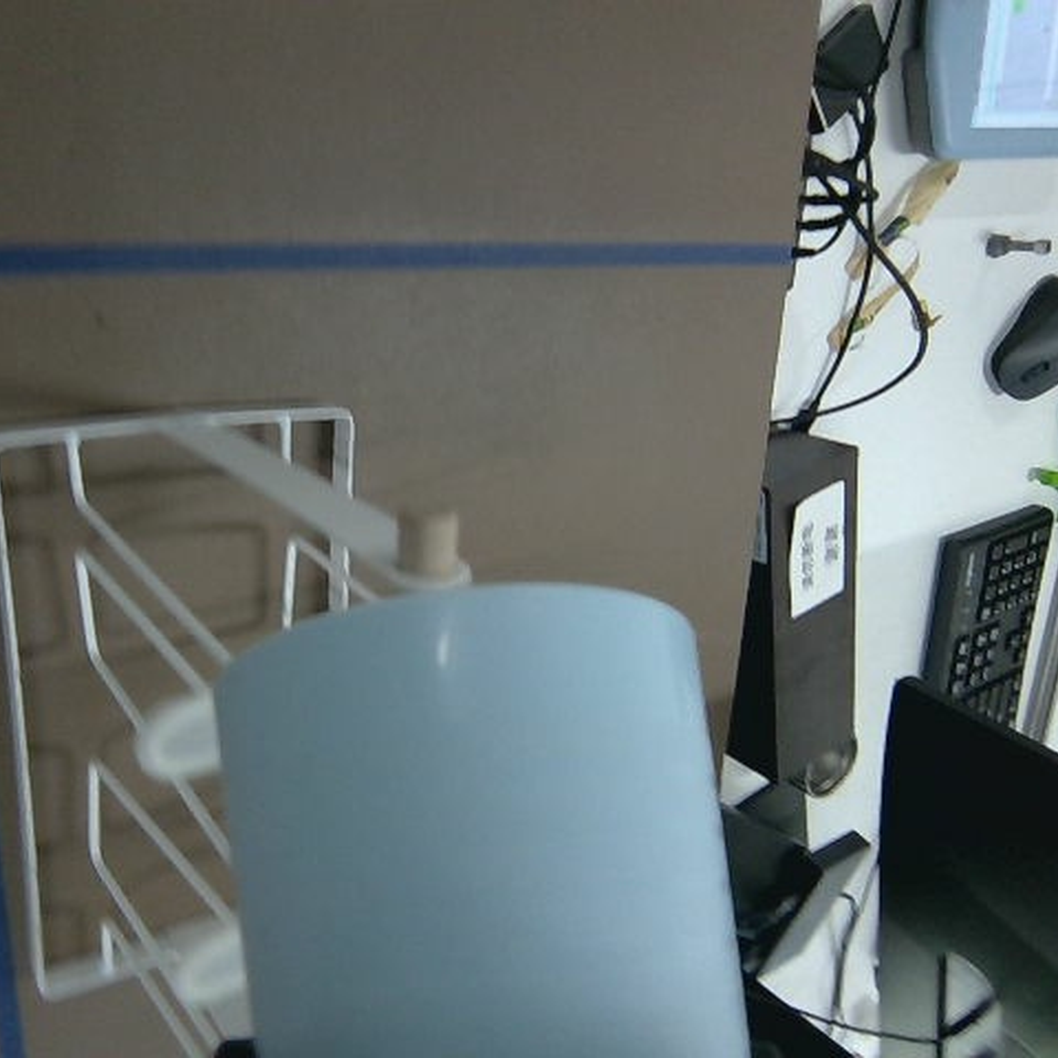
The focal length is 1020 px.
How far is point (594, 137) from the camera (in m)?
0.427
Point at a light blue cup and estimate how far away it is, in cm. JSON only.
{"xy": [477, 838], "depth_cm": 11.3}
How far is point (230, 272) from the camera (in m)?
0.363
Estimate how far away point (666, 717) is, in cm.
12.8
